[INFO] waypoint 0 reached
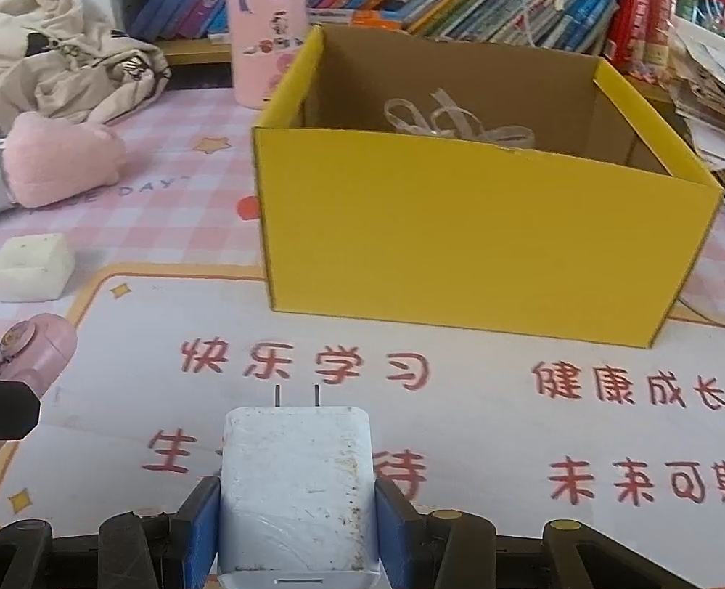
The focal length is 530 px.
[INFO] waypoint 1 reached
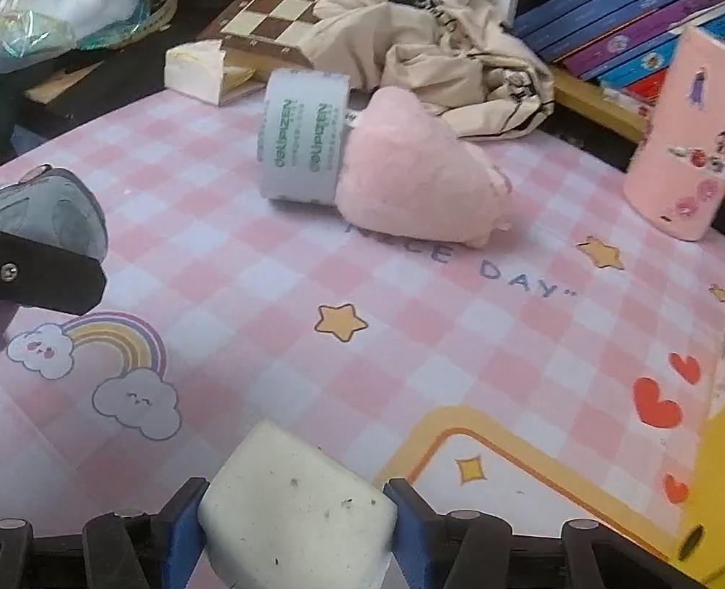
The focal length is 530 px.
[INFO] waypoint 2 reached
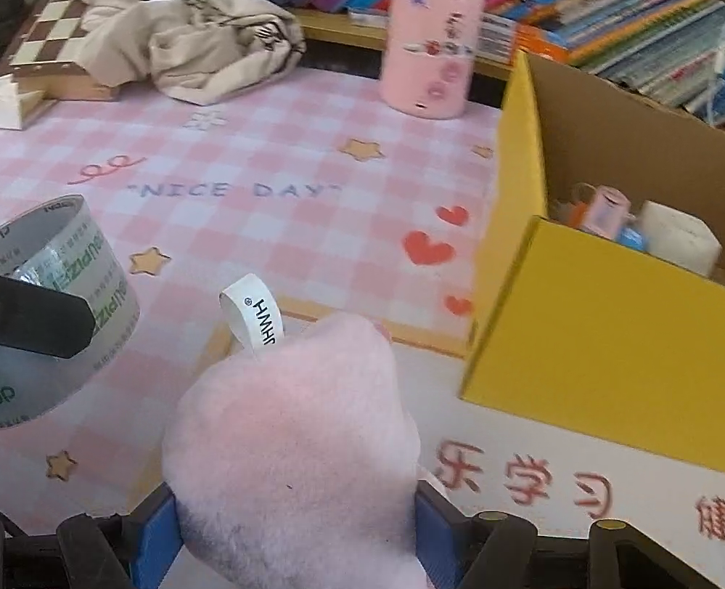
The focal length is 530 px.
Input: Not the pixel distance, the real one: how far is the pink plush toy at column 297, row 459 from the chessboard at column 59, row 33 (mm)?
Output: 551 mm
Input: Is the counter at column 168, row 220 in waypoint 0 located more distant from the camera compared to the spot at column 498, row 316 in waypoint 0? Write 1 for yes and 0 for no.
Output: 1
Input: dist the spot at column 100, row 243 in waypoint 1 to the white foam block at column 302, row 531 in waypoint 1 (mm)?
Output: 113 mm
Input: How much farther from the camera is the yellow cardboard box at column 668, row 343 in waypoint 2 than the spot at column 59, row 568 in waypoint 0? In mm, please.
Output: 142 mm
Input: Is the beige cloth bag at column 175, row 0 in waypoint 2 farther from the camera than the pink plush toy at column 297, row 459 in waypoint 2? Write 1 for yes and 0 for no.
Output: 1
